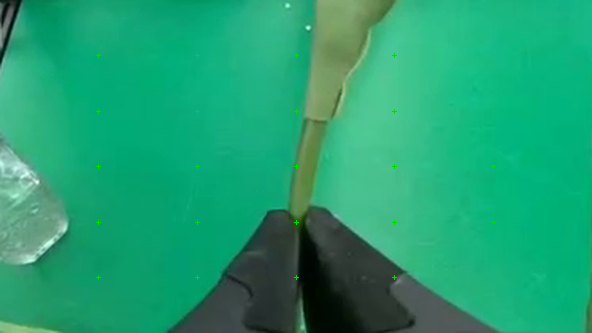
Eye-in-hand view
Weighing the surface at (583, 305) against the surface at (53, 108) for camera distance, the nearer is the surface at (583, 305).
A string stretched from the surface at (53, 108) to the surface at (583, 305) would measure 0.46 meters.
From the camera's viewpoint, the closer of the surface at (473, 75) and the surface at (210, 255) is the surface at (210, 255).
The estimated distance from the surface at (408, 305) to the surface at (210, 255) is 0.35 meters.
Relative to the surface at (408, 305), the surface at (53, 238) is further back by 0.32 meters.
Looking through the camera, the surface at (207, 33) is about 0.50 meters away.
